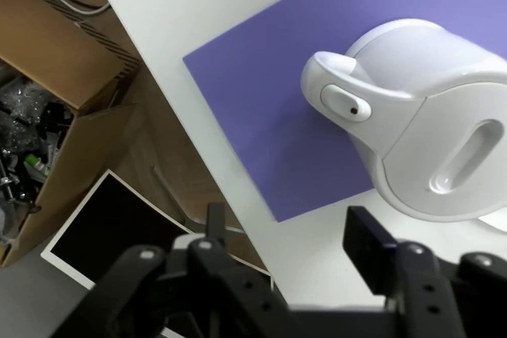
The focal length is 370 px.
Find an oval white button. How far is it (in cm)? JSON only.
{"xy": [342, 103], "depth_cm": 26.6}
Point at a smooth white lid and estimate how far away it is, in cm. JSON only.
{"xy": [496, 168], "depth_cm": 26.4}
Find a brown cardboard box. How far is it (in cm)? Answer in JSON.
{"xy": [80, 168], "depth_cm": 98.7}
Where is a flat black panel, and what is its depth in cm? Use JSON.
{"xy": [116, 239], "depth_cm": 111.5}
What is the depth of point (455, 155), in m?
0.269
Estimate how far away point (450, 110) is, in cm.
25.0
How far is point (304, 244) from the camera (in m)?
0.560
